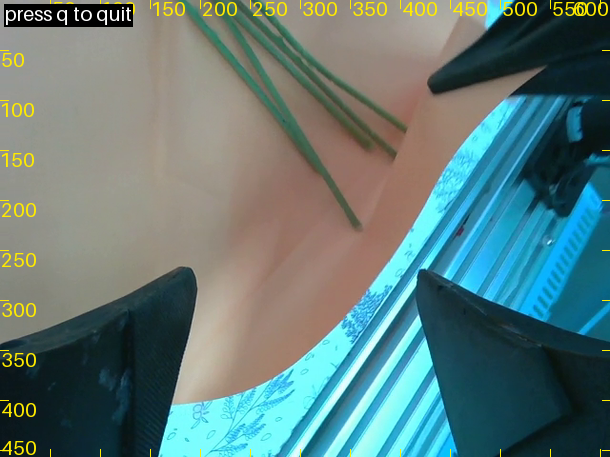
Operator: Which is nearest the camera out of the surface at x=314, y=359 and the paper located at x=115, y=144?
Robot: the paper located at x=115, y=144
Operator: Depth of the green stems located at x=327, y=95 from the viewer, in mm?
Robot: about 277mm
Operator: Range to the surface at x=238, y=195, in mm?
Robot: about 246mm
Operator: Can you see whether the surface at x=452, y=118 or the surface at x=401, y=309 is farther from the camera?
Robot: the surface at x=401, y=309
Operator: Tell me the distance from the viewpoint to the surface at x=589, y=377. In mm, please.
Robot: about 58mm
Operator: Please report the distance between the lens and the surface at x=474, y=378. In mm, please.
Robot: about 97mm
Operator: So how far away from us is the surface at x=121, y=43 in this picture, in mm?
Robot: about 221mm
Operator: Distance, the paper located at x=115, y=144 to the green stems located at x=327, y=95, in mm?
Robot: about 150mm
